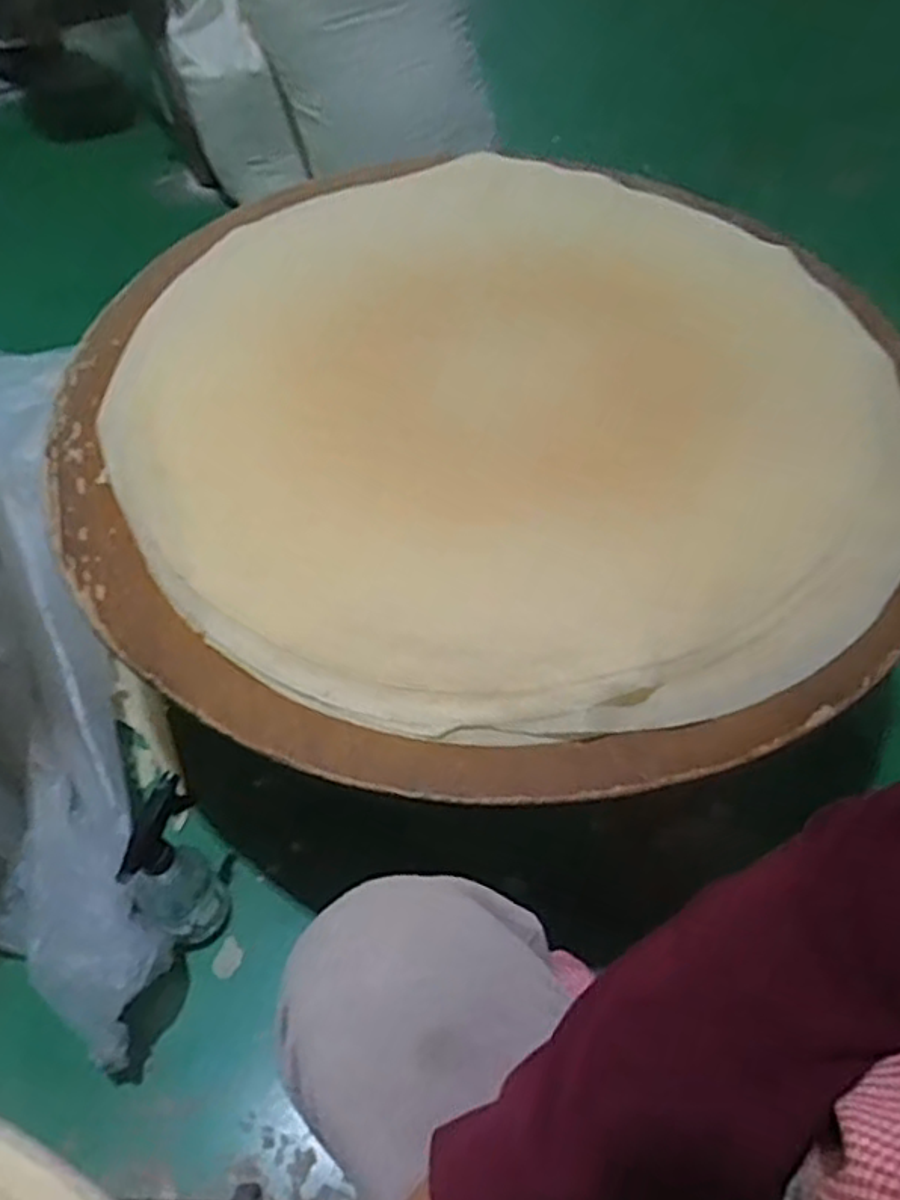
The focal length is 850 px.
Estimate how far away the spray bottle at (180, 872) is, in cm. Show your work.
Opposite edges: (143, 797), (206, 946)
Actual size ≈ 14.5 cm
Size in pixels = √((206 - 143)² + (946 - 797)²) = 162 px
Depth = focal length · actual size / size in pixels = 850 · 14.5 / 162 = 76.1 cm
